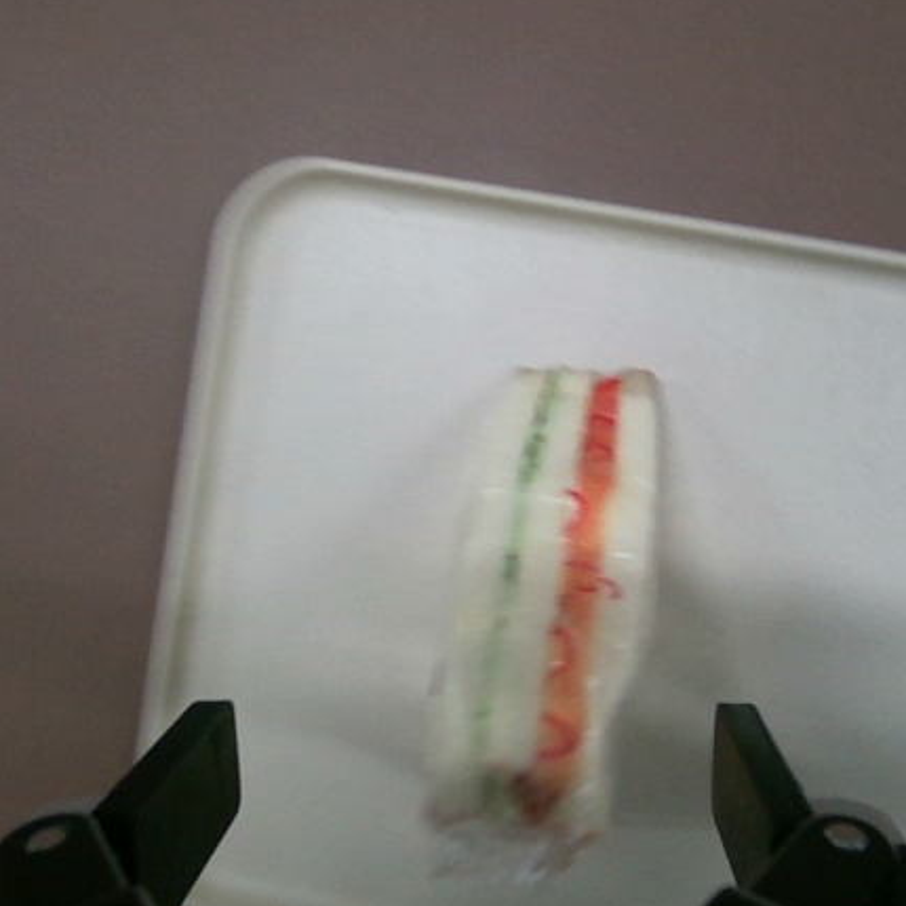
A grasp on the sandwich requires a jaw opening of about 5.5 cm.
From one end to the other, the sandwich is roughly 15.3 cm.
